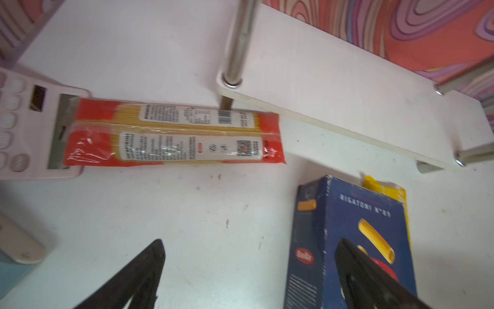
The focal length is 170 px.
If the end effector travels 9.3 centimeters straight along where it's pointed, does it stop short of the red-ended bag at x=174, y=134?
yep
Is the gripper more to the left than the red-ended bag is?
nope
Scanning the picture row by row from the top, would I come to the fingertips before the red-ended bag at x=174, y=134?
nope
